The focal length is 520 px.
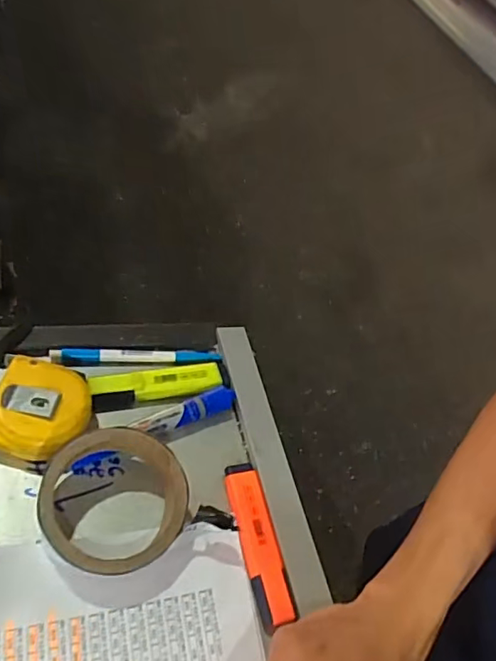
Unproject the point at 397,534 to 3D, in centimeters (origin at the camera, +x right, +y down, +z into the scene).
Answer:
(16.5, 22.5, 55.4)

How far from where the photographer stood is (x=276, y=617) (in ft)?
1.113

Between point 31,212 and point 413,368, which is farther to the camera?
point 31,212

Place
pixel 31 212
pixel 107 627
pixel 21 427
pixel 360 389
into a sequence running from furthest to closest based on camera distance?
pixel 31 212
pixel 360 389
pixel 21 427
pixel 107 627

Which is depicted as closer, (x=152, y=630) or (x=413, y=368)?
(x=152, y=630)

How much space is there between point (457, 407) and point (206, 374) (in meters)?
1.213

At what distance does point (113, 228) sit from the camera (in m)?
1.978

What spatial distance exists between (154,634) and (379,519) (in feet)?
3.565

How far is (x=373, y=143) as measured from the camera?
175.5 cm

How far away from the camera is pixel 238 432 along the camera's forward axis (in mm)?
434

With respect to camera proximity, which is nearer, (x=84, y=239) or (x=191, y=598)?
(x=191, y=598)

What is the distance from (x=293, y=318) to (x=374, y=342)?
0.861ft

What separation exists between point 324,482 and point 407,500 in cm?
21.8

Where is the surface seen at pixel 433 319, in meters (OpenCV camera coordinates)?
(0.605, -0.033, 1.667)

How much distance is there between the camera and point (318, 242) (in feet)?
6.722

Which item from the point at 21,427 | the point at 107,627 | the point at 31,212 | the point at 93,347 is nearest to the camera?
the point at 107,627

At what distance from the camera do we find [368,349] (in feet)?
5.201

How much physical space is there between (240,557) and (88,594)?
103 millimetres

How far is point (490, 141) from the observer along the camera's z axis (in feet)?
5.803

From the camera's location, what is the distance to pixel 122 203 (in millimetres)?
1979

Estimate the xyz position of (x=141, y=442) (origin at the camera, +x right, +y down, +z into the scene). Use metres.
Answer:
(-0.072, 0.078, 0.360)

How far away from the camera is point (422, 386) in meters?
1.529

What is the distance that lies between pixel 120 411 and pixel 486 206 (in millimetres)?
1748
